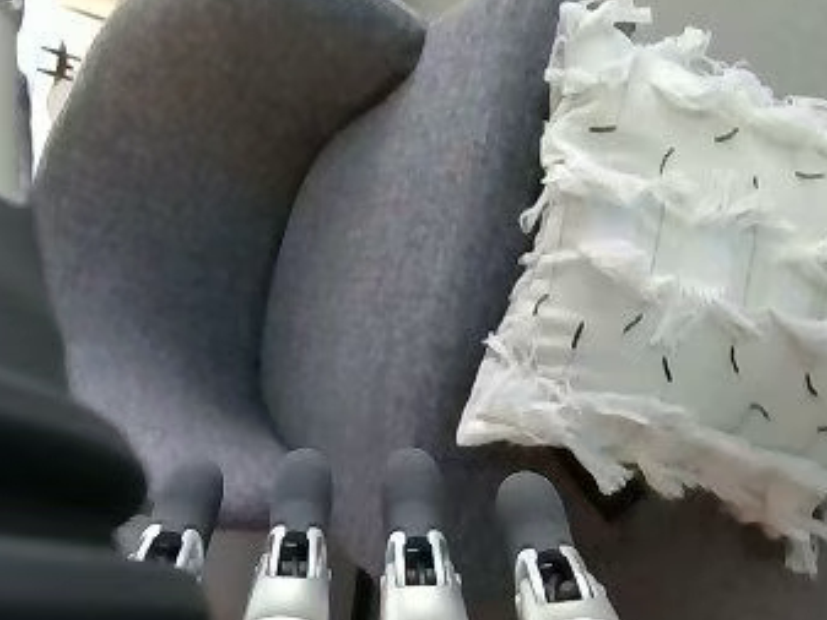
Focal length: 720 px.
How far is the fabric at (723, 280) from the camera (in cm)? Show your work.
Actual span ≈ 34.8 cm
Edge pixels: (653, 488), (784, 101)
Apparent span = sqrt((784 - 653)^2 + (488 - 101)^2) = 409 px
Distance from the camera = focal length * actual span / apparent span = 720 * 34.8 / 409 = 61.3 cm
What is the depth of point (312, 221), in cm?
103.8
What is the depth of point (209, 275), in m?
1.16
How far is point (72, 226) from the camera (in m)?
1.12
